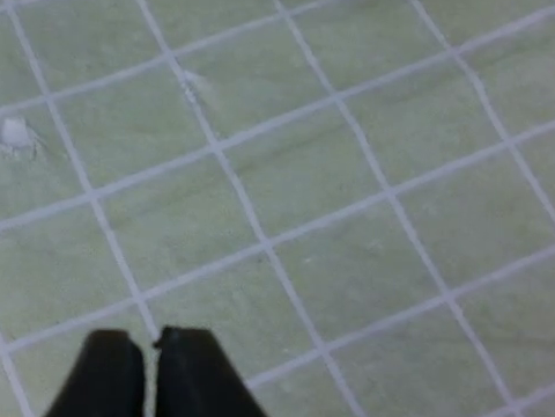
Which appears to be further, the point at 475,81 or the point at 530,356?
the point at 475,81

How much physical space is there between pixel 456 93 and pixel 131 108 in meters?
0.115

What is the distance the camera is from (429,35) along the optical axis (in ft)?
1.270

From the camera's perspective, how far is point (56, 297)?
326 mm

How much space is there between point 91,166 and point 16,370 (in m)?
0.072

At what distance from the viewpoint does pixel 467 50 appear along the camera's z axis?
387 mm

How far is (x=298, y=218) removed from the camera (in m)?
0.351

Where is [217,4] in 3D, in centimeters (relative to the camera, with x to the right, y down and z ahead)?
(-2.1, -7.4, 37.6)

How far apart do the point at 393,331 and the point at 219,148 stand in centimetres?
8.2

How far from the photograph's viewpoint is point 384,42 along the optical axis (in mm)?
383

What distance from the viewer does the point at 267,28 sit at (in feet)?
1.235

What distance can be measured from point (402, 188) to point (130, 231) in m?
0.094

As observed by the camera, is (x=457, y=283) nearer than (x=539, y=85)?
Yes

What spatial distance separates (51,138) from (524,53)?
6.82 inches

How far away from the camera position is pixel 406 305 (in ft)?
1.138

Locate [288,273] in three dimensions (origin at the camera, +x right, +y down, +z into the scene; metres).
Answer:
(0.003, 0.021, 0.343)

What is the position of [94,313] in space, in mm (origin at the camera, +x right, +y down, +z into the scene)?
(-57, 33, 326)

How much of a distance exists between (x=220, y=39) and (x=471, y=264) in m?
0.115

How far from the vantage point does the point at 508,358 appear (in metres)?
0.347

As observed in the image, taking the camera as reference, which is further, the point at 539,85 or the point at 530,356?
the point at 539,85

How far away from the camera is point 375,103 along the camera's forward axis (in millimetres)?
373
